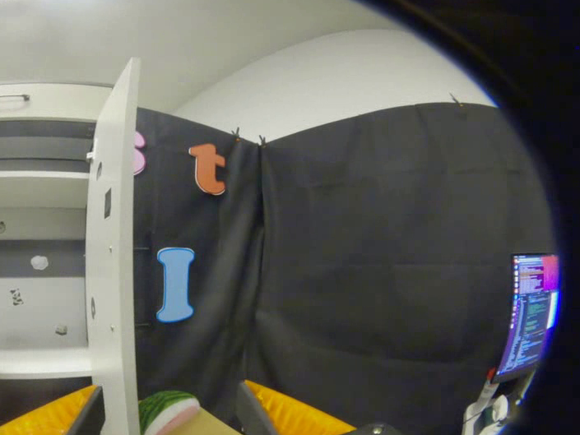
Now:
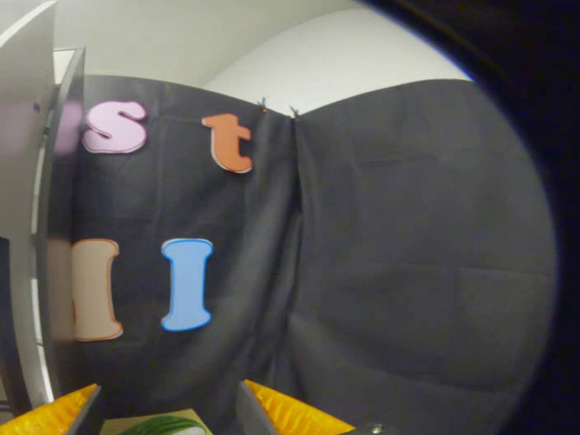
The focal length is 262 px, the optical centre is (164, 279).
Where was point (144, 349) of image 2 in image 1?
[144, 336]
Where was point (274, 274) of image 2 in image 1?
[242, 276]
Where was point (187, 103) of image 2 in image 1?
[178, 133]
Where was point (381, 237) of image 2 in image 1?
[328, 244]
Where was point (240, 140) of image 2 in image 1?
[217, 167]
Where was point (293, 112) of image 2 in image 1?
[260, 140]
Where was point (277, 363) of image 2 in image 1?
[248, 350]
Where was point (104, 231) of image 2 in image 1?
hidden
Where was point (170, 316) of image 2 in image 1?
[163, 310]
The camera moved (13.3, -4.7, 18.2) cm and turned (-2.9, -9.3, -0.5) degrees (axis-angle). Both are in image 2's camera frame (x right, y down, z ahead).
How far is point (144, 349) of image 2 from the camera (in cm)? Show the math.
In image 1: (144, 336)
Lens distortion: too large to triangulate
Depth by eye: about 76.9 cm
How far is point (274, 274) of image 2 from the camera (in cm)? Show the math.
In image 1: (242, 276)
Lens distortion: too large to triangulate
Depth by eye: about 87.2 cm
